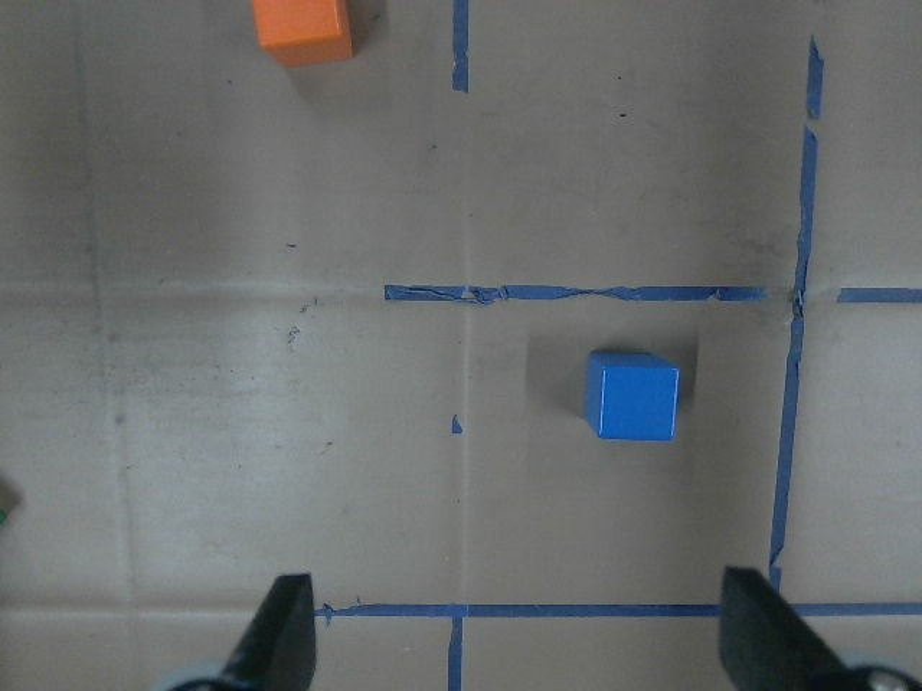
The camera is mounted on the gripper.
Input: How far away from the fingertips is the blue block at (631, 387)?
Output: 280 mm
